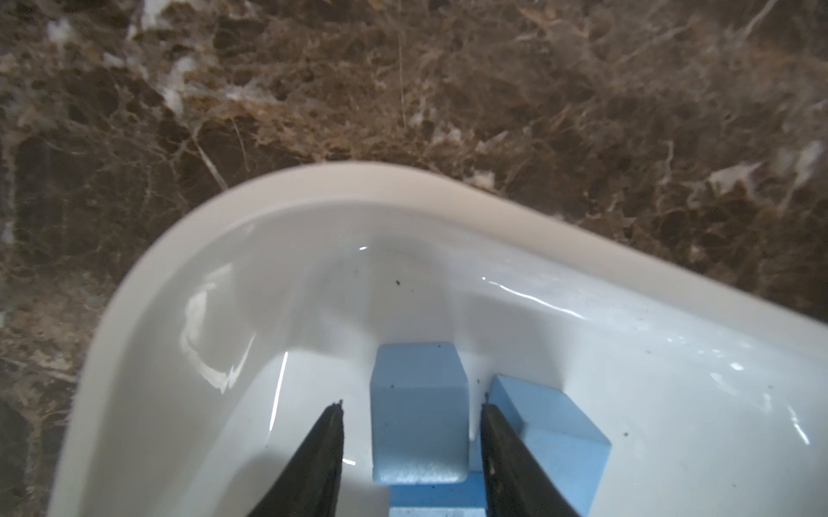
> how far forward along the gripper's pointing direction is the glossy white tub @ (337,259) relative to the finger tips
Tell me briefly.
Looks like 35 mm.
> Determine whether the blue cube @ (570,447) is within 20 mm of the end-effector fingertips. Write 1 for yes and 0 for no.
0
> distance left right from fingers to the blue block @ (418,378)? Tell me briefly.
Roughly 2 mm to the right.
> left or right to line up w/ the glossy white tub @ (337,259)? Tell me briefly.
Hmm, left.
